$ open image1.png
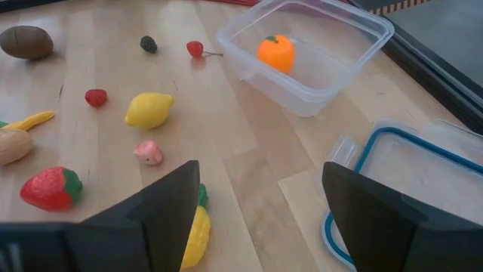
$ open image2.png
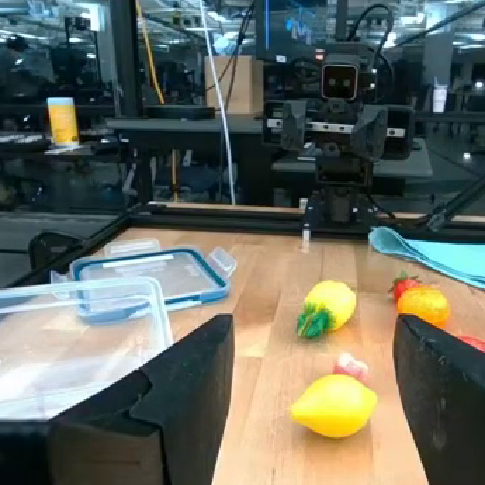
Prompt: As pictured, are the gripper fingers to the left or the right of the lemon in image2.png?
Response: left

